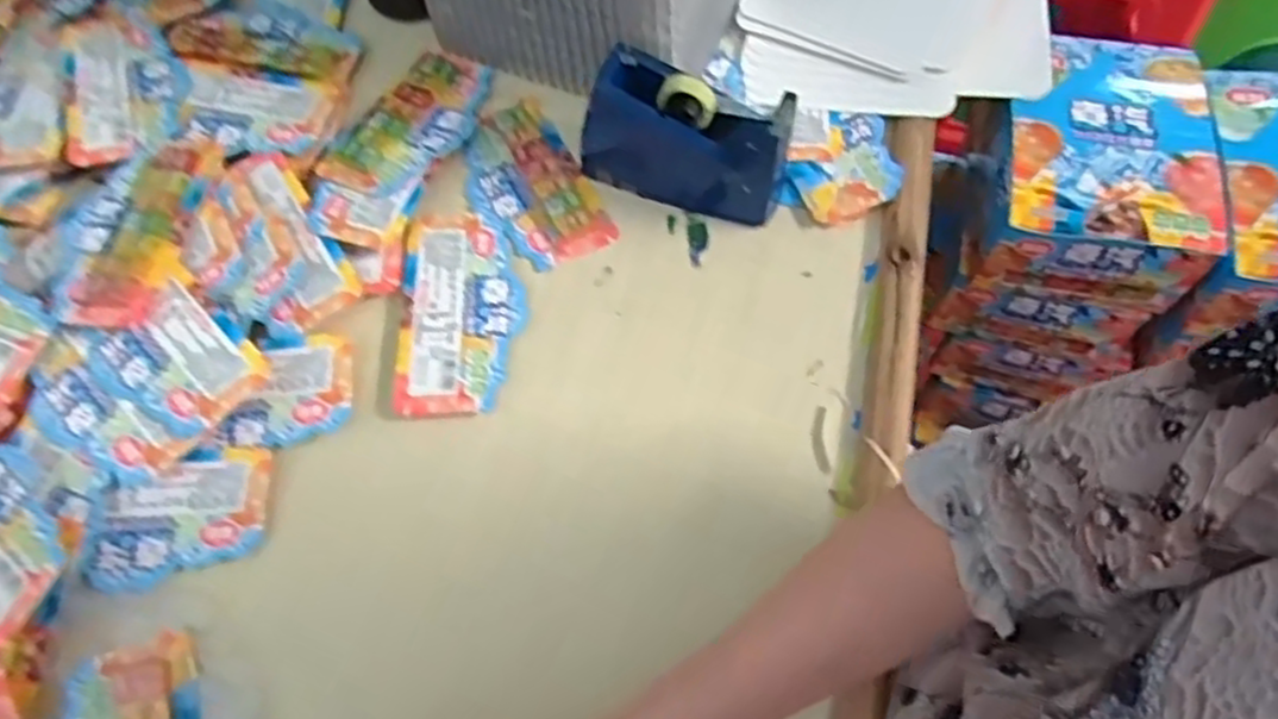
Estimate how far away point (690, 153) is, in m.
0.544
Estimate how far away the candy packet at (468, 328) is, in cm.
55.4
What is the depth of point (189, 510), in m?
0.487
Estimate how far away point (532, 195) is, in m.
0.596
